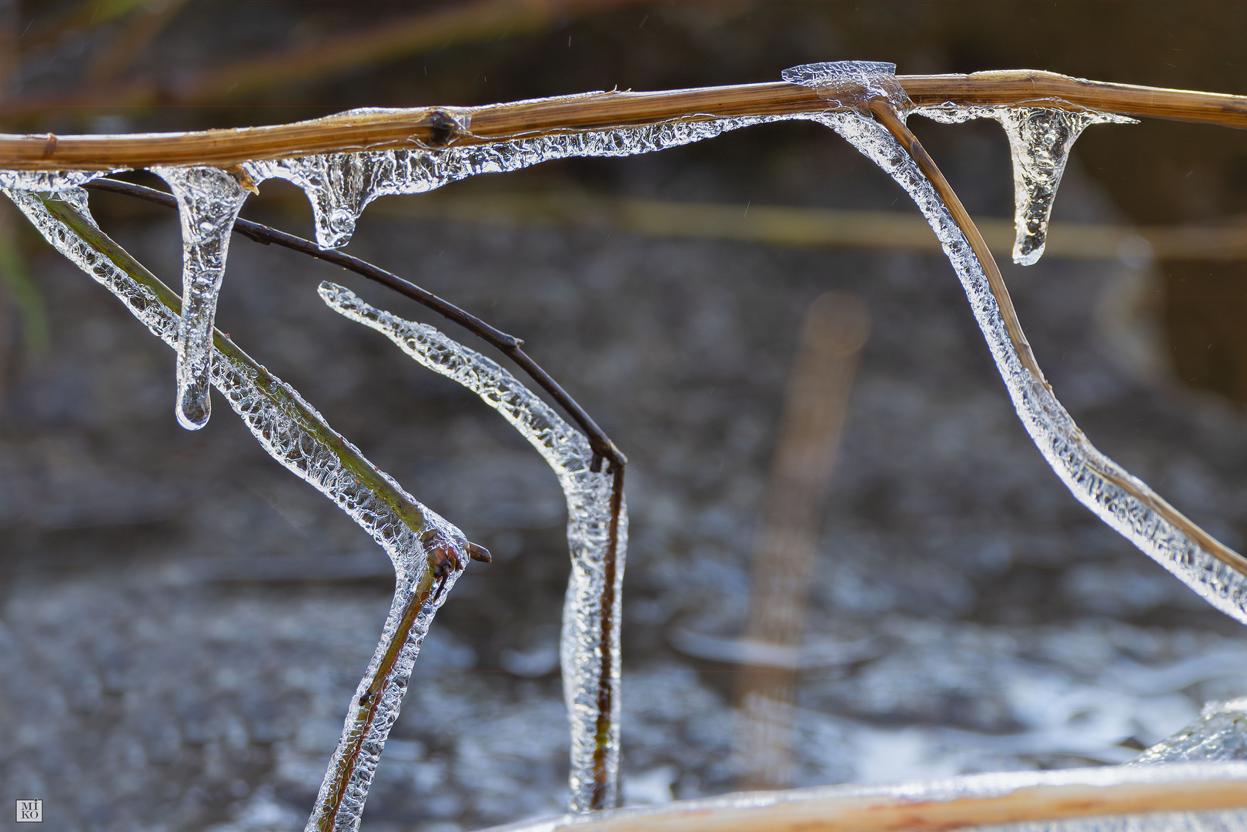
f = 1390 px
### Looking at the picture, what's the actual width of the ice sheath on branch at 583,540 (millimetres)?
15

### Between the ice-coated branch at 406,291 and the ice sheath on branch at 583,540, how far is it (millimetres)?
77

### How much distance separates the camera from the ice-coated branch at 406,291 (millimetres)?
292

